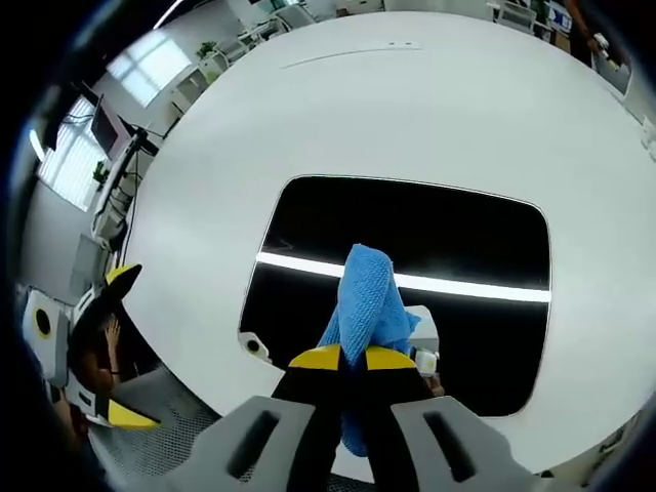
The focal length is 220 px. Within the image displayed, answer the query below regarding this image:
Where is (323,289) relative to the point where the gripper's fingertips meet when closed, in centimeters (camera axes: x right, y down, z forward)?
(-2.3, -2.7, 2.0)

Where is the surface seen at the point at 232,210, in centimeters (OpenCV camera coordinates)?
(-11.8, -4.2, 21.3)

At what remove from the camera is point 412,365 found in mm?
79

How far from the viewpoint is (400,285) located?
0.437 ft

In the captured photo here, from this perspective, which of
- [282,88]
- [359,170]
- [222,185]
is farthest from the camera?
[282,88]

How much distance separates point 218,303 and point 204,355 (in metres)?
0.059

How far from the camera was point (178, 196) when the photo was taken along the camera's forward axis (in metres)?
0.275

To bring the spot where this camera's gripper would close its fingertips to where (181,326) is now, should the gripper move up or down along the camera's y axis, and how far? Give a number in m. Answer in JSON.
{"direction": "down", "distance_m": 0.033}

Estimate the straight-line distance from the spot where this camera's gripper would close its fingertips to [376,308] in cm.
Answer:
3.9

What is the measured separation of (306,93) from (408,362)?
1.135 feet

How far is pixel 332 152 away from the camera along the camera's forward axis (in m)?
0.197

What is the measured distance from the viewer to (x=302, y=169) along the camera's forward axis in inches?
7.86

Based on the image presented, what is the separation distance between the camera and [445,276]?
4.95 inches

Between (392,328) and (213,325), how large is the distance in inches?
6.55

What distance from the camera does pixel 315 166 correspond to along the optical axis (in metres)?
0.196

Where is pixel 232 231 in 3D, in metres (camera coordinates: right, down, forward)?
(-0.111, -0.019, 0.202)

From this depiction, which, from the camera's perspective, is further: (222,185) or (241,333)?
(222,185)

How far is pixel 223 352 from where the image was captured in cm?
16.0

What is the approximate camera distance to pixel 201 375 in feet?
0.519

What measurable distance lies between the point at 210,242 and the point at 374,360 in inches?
8.21

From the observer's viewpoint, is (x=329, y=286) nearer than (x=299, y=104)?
Yes

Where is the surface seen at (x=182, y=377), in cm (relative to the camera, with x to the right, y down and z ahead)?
(-17.9, 14.7, 16.3)

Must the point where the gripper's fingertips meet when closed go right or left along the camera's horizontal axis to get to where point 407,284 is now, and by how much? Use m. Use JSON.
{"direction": "right", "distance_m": 0.032}

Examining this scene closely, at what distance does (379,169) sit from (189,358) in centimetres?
27.2

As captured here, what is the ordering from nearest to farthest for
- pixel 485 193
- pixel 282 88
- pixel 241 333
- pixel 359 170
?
pixel 485 193
pixel 241 333
pixel 359 170
pixel 282 88

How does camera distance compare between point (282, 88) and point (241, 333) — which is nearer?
point (241, 333)

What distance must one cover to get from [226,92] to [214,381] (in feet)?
2.125
